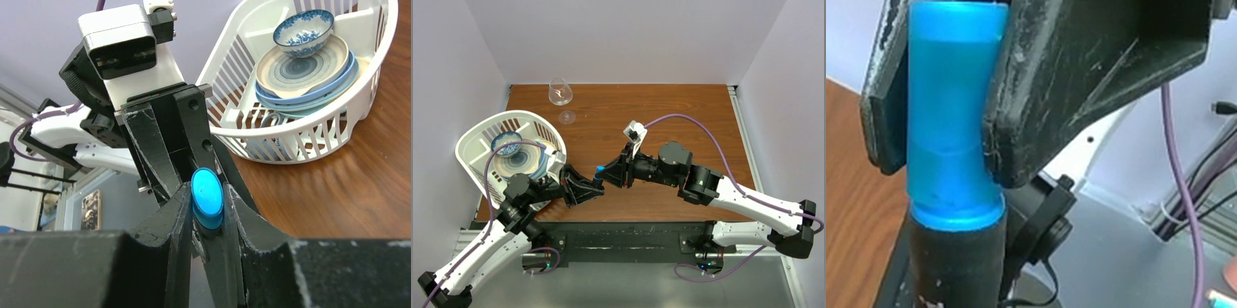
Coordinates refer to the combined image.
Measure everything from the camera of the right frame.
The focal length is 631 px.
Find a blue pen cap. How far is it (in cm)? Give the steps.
Location: (959, 110)
Endpoints: (953, 231), (958, 3)
Apparent span = sqrt((958 - 953)**2 + (231 - 3)**2) = 228 px
Real span ~ 3.4 cm
Distance = focal length * real span / apparent span = 631 * 3.4 / 228 = 9.4 cm
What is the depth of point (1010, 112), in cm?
9.3
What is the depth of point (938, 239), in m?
0.100
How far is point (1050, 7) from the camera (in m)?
0.096
